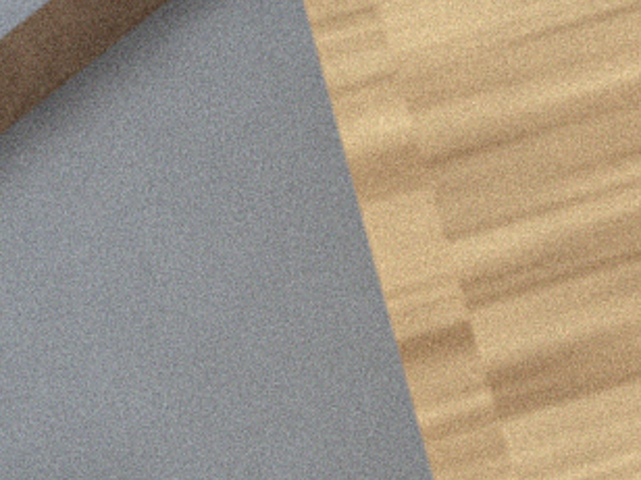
Question: Give the depth of the spot at (21, 48) relative to the camera. Measure in inches.
Answer: 25.3

Question: Give me the range from the camera to the spot at (219, 134). Measure in inches.
Answer: 25.4

Question: Please tell me the depth of the spot at (369, 215) as seen from the camera. Measure in inches.
Answer: 12.9

Question: Is the spot at (319, 240) or is the spot at (529, 283) the farther one from the camera?
Answer: spot at (319, 240)

Question: How do the spot at (506, 227) and the spot at (352, 264) compare, which is closer to the camera?
Answer: spot at (506, 227)

Question: What's the as-the-crow-flies distance from the spot at (529, 283) to the spot at (369, 215)? Measure in inches.
Answer: 1.2

Question: Compute the norm of the vector from the spot at (21, 48) to the spot at (319, 240). Measure in inches.
Answer: 4.6

